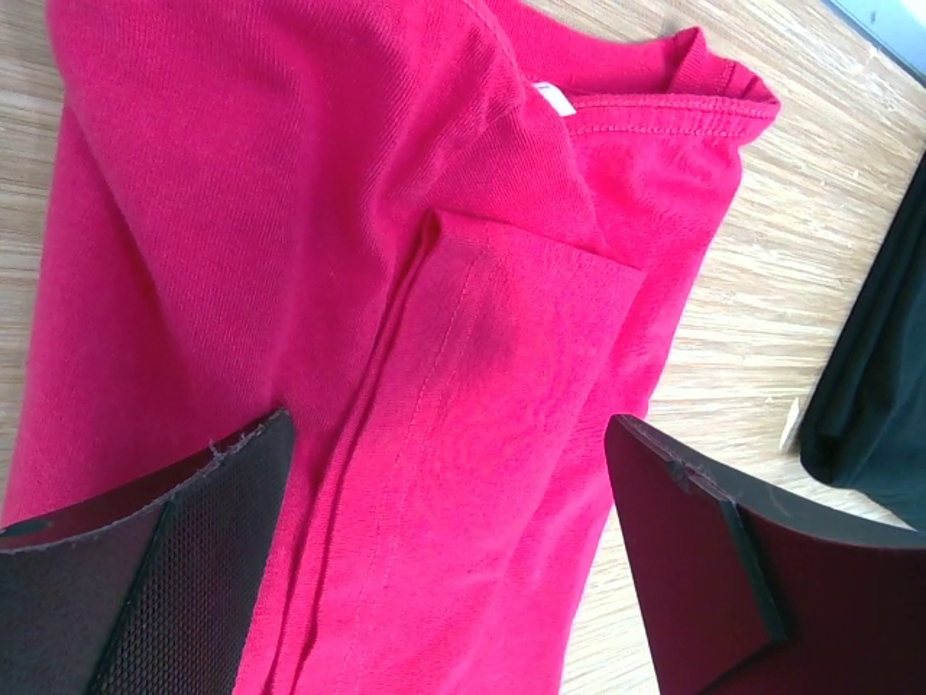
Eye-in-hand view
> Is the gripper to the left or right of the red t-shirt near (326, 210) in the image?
Right.
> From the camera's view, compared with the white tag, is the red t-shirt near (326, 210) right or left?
Left.
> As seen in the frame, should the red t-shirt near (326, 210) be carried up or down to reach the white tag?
Up.
